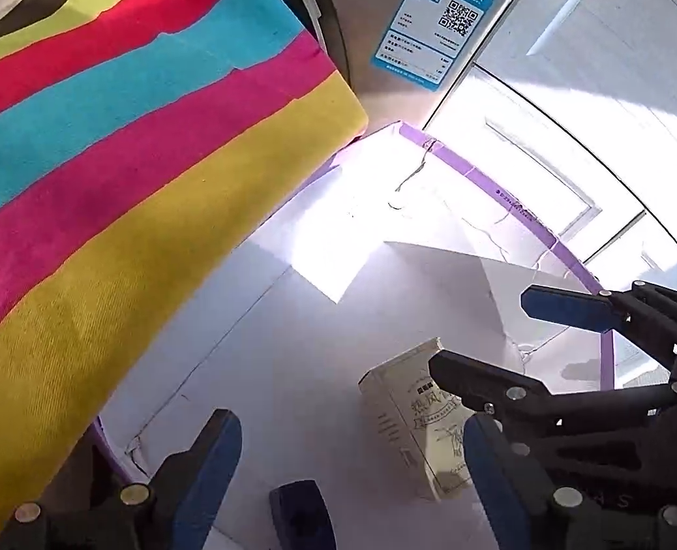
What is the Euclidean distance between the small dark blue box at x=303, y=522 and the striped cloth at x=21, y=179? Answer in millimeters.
Looks like 185 mm.
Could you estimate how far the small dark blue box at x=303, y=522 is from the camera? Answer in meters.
I'd say 0.151 m.
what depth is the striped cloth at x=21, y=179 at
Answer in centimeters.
11.7 cm.
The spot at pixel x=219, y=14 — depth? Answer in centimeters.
Approximately 21.8 cm.
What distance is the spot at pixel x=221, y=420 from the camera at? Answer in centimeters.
9.8 cm.
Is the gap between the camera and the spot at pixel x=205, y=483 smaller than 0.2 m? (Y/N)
Y
